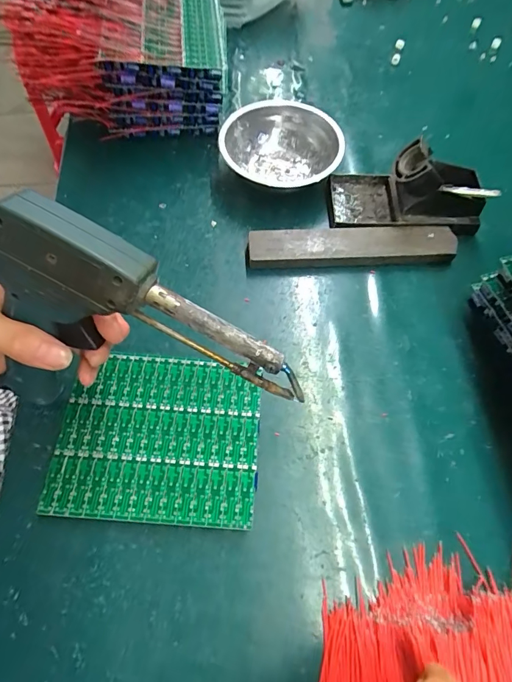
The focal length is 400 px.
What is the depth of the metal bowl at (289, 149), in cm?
43.1
